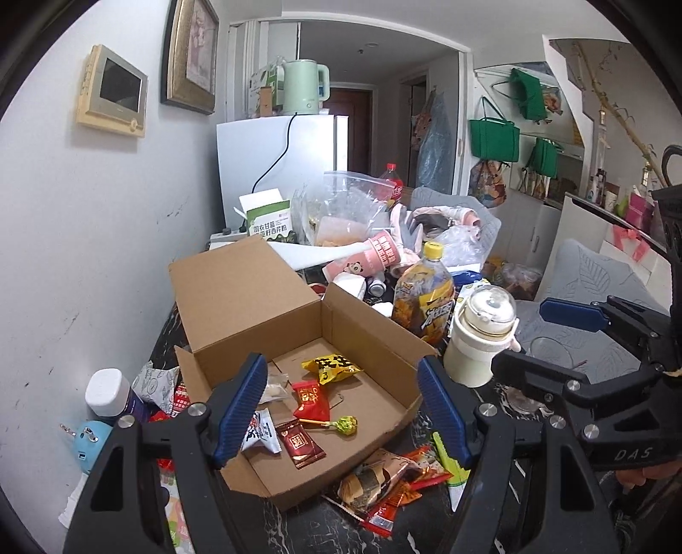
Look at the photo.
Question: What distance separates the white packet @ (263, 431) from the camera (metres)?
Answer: 0.301

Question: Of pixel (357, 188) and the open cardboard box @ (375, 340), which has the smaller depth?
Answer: open cardboard box @ (375, 340)

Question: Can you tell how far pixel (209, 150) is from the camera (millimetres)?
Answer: 915

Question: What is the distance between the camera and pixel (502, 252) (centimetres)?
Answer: 207.2

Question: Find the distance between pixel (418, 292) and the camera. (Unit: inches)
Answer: 15.0

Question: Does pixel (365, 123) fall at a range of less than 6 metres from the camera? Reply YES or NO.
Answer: YES

